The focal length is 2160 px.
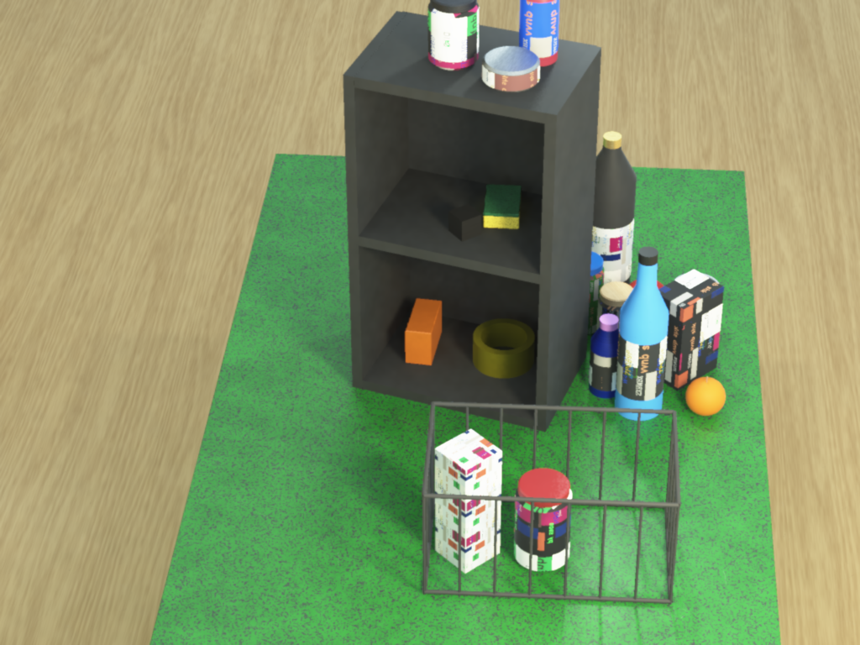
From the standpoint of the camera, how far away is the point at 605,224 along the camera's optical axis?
3639mm

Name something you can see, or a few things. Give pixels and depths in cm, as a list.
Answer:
- jar (543, 520): 311.8 cm

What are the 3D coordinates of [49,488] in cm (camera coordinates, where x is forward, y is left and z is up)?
(429.7, 75.5, -32.9)

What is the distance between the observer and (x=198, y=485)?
10.977 feet

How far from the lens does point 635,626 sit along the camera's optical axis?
3.091 m

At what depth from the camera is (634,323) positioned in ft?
11.049

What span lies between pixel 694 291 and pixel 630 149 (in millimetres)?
1897

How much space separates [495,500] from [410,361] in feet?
1.896

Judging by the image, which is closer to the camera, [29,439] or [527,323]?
[527,323]

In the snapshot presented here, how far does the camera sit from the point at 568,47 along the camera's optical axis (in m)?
3.273

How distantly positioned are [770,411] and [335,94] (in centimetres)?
162.5

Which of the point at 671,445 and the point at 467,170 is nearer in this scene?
the point at 671,445

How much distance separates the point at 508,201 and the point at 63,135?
2273 mm

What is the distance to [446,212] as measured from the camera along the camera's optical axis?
3.420 metres

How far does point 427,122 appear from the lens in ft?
11.366

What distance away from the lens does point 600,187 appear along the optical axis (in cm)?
360.1

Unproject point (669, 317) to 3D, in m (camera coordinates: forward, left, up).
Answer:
(3.474, -0.385, 0.007)

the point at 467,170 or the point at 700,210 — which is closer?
the point at 467,170
